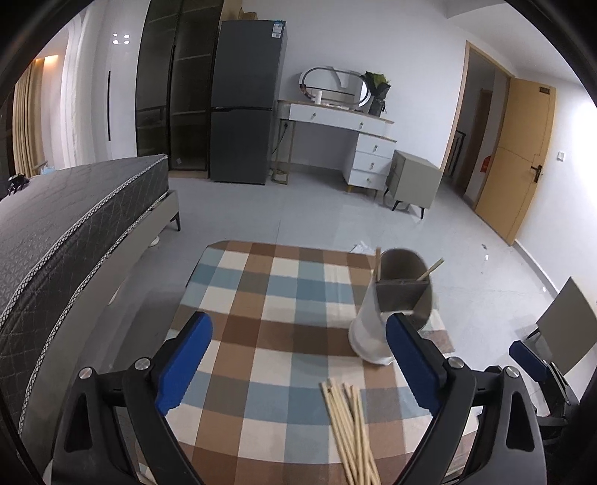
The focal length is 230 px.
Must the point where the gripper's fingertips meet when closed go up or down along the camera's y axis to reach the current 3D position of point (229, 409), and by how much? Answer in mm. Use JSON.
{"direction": "down", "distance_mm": 192}

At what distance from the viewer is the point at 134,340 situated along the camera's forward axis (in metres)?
0.631

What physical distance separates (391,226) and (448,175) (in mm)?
3108

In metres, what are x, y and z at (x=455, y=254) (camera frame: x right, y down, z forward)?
(1.135, 0.001, 1.382)

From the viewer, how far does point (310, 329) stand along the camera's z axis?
1.347 ft

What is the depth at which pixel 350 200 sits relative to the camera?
181.9 centimetres

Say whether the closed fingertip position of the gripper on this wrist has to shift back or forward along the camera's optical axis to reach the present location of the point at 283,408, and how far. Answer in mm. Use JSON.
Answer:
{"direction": "forward", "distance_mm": 155}

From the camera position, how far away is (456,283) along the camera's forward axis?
1.124m

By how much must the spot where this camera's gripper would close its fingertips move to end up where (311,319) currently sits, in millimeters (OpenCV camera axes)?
(26, 89, 300)

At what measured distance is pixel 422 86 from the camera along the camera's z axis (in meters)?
1.561

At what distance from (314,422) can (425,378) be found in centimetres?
28.7

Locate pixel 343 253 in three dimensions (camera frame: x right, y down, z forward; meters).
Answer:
(0.124, -0.005, 0.616)

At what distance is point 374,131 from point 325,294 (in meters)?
1.610

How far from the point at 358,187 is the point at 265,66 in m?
1.317

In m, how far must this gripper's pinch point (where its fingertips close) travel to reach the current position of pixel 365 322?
0.241

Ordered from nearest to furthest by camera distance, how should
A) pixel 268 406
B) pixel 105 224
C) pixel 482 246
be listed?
pixel 268 406 < pixel 105 224 < pixel 482 246

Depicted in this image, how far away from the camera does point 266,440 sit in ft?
0.791

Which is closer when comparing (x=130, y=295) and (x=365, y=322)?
(x=365, y=322)

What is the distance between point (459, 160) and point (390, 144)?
2.802 meters

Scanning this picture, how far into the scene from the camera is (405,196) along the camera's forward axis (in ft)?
5.540

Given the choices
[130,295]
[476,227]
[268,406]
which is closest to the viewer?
[268,406]

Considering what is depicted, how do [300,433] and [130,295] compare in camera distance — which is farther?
[130,295]

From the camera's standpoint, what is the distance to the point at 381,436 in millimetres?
253

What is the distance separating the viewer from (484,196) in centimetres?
216.2

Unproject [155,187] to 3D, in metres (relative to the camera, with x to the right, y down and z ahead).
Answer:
(-0.655, -0.309, 0.880)

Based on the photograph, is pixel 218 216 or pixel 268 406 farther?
pixel 218 216

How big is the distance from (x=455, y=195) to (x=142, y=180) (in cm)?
360.7
